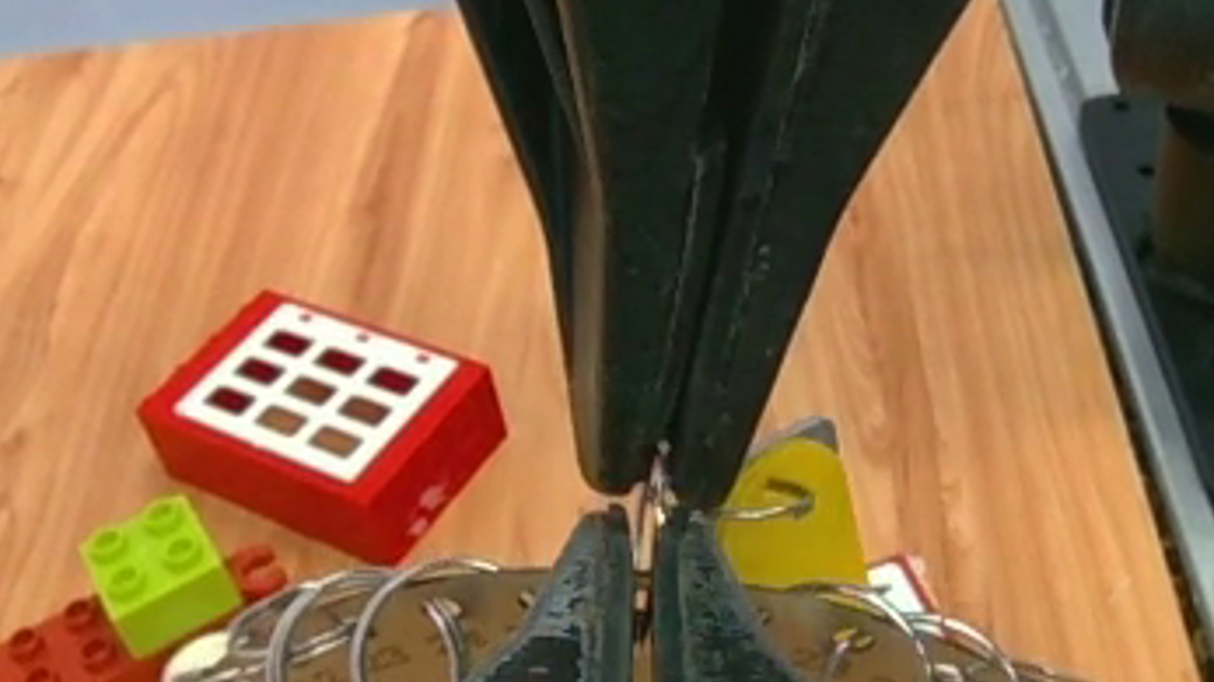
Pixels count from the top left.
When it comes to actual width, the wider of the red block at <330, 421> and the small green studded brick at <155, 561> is the red block.
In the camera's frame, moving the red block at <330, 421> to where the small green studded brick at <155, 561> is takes 3.7 centimetres to the left, 3.6 centimetres down and 5.1 centimetres back.
